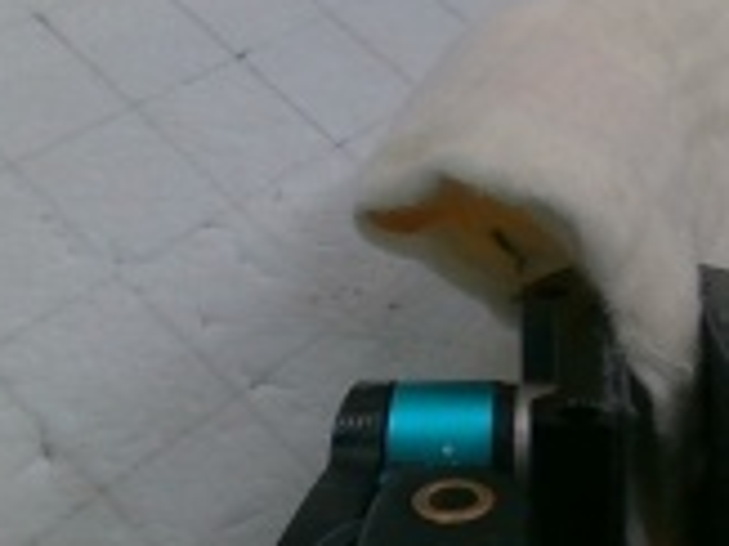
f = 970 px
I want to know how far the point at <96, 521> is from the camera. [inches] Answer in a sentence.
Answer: From where the picture was taken, the point at <96, 521> is about 4.7 in away.
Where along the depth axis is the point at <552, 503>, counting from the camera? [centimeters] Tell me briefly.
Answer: The point at <552, 503> sits 7.8 cm from the camera.
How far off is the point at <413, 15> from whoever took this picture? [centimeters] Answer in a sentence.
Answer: From the lens, the point at <413, 15> is about 17.8 cm away.
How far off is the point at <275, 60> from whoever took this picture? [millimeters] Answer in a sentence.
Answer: The camera is separated from the point at <275, 60> by 166 mm.
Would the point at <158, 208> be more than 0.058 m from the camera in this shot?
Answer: Yes.
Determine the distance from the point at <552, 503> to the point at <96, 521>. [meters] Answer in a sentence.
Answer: A straight line from the point at <552, 503> to the point at <96, 521> would be 0.061 m long.
